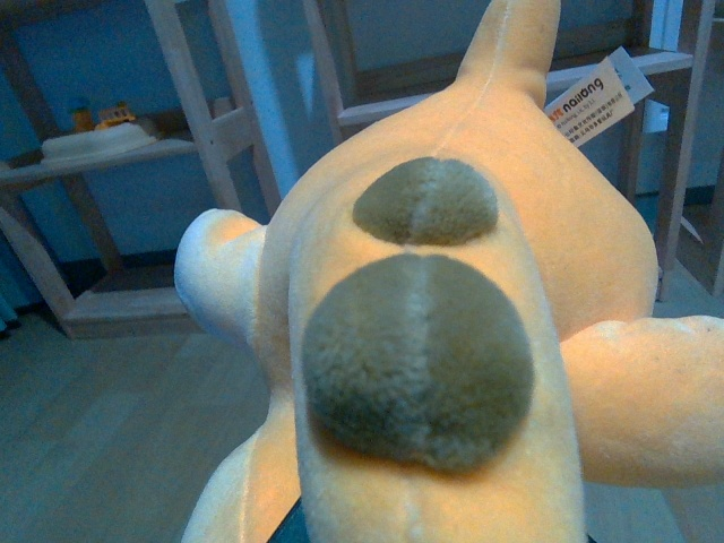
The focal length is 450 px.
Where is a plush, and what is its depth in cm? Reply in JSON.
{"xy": [441, 302], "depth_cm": 6.6}
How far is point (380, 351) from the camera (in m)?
0.062
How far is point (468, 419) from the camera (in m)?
0.062
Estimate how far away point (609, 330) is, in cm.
10.8
